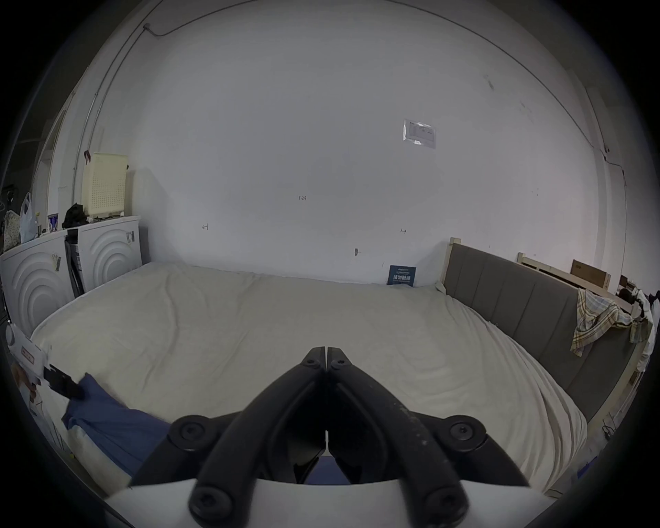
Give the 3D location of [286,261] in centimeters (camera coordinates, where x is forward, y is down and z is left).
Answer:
(114.4, -2.1, 26.3)

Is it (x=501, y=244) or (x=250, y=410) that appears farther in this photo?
(x=501, y=244)

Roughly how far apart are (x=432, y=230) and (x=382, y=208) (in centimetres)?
35.4

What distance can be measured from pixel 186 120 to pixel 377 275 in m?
1.74

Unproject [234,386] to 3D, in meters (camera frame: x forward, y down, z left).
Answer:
(0.350, 0.276, 0.215)

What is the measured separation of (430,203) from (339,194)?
0.56m

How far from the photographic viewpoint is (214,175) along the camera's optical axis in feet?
3.31

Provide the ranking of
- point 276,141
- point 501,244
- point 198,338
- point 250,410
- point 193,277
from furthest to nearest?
point 501,244 > point 276,141 > point 193,277 > point 198,338 > point 250,410

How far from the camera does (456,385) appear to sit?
0.38 meters

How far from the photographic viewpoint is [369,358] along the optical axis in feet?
1.64

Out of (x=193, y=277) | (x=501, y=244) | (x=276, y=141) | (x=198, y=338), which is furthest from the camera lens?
(x=501, y=244)

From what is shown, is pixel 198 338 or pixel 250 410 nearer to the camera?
pixel 250 410

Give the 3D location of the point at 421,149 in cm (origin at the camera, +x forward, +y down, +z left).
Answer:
(97.6, -70.5, -56.0)

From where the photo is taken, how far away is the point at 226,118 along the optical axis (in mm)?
907

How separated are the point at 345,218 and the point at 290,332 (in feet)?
2.38

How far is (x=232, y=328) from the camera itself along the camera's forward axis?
55.5cm

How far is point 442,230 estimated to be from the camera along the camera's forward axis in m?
1.10

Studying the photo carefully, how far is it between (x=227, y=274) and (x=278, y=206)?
0.49m

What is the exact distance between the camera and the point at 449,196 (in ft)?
3.43

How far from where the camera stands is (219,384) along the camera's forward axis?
34.3 cm

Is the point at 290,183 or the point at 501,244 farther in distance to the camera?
the point at 501,244

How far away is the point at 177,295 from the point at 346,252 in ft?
2.98

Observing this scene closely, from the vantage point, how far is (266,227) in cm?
109.4
